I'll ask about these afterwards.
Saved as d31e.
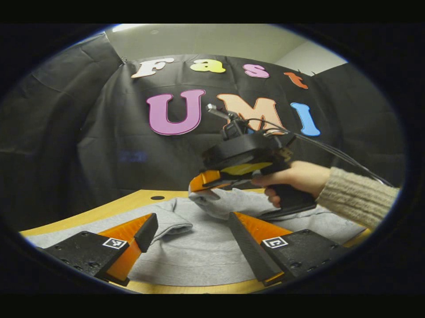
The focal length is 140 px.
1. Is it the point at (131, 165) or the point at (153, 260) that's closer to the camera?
the point at (153, 260)
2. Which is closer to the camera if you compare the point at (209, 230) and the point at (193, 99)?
It looks like the point at (209, 230) is nearer.
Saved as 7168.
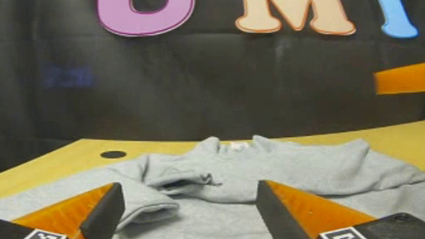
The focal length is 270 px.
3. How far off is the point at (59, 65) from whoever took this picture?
Estimated at 60.1 cm.
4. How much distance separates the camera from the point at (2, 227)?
Depth: 7.0 cm.
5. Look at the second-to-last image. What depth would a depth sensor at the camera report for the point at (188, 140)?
Depth: 67.0 cm.
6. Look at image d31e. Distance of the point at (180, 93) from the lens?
About 68.1 cm from the camera.
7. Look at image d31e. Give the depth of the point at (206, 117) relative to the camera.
Around 69.0 cm.
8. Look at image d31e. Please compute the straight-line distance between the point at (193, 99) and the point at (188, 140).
Roughly 25.0 cm in a straight line.
